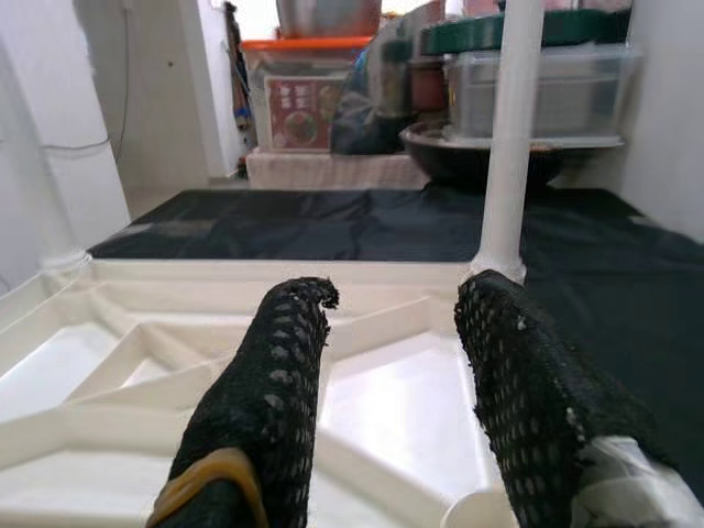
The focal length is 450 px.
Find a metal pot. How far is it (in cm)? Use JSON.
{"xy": [304, 19], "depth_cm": 108.6}
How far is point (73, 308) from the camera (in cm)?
42.8
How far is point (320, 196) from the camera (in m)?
0.813
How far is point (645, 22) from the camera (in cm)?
66.2
